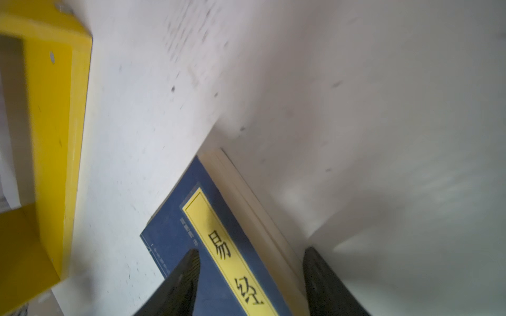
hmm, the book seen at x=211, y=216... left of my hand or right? left
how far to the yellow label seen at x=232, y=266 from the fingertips around 1.1cm
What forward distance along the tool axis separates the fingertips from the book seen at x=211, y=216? around 1.1cm
